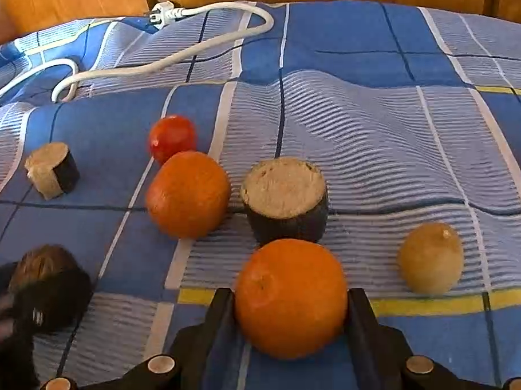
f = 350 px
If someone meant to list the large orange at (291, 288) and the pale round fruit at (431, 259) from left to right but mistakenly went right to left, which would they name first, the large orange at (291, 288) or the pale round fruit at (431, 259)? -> the pale round fruit
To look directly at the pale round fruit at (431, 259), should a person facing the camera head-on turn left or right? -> left
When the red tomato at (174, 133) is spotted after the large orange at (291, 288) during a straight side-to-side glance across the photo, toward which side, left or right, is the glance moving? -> left
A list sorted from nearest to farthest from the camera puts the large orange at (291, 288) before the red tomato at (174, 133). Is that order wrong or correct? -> correct
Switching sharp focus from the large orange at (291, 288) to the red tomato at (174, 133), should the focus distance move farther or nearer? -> farther
